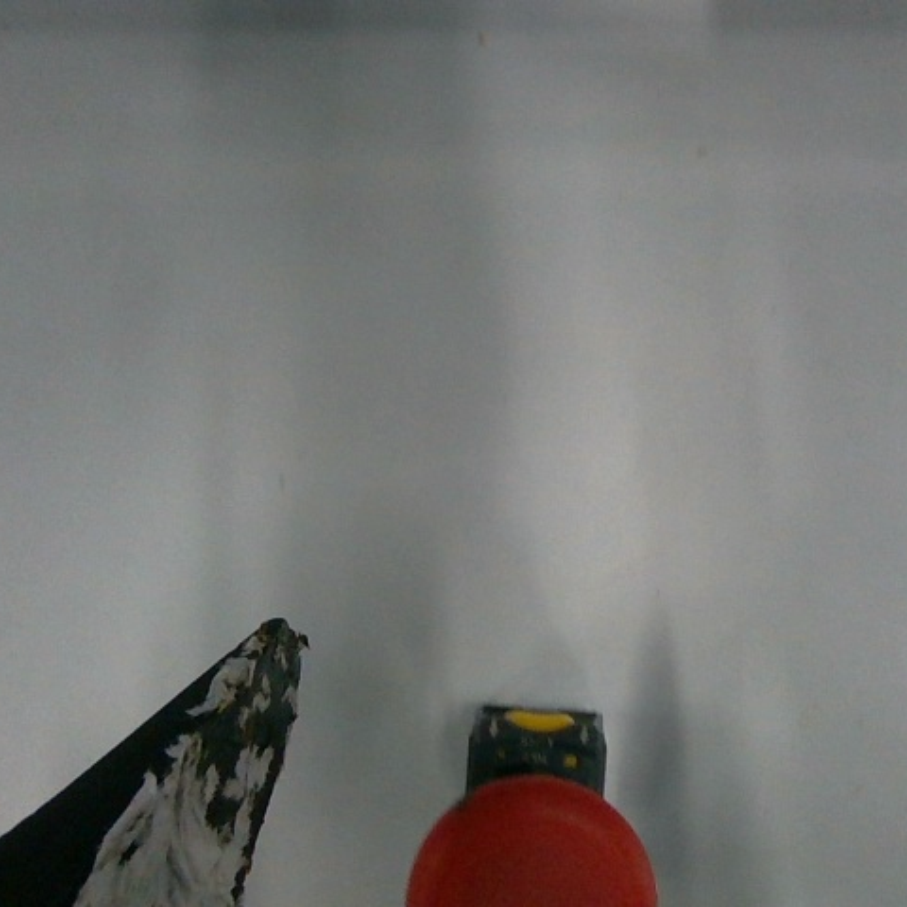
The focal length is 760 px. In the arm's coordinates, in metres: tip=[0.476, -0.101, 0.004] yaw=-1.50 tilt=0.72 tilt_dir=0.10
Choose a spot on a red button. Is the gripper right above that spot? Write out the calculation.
Red button: pixel (530, 847)
Where the gripper would land: (599, 625)
Gap right in the image ≈ -0.012 m
Gap up in the image ≈ -0.028 m
Image right, in the arm's axes = (cos(yaw), sin(yaw)) = (cos(-1.50), sin(-1.50)) = (0.071, -0.997)
Image up, in the arm's axes = (-sin(yaw), cos(yaw)) = (0.997, 0.071)
Move = gap right × image right + gap up × image up = -0.012 × (0.071, -0.997) + (-0.028) × (0.997, 0.071) = (-0.029, 0.010) m
New position = tip + move = (0.476, -0.101) + (-0.029, 0.010) = (0.447, -0.091) m
Distance to move = √((-0.029)² + 0.010²) = 0.031 m
Lined up (within 0.02 m)? 0.031 ≥ 0.02, so no
